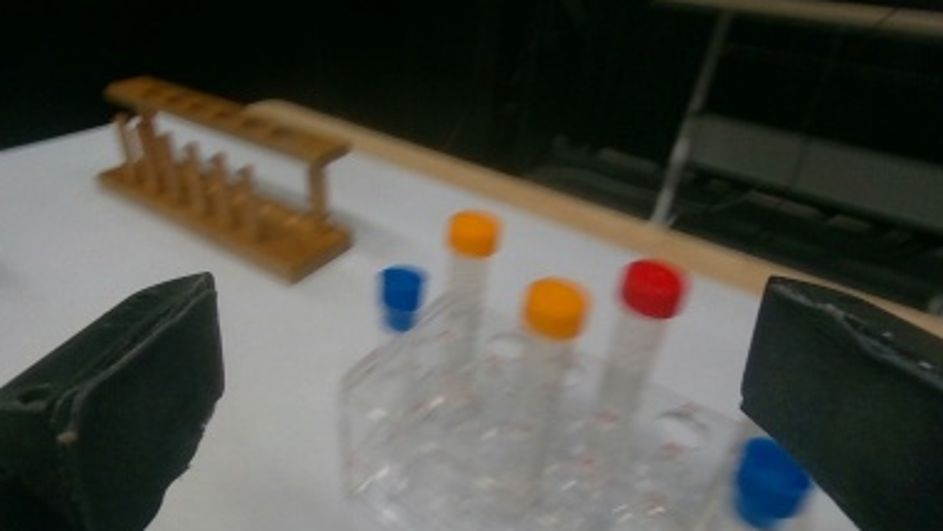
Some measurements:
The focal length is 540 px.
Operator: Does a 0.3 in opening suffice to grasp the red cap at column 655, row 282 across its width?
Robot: No.
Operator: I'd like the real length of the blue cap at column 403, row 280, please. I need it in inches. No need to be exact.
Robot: Looks like 1 in.
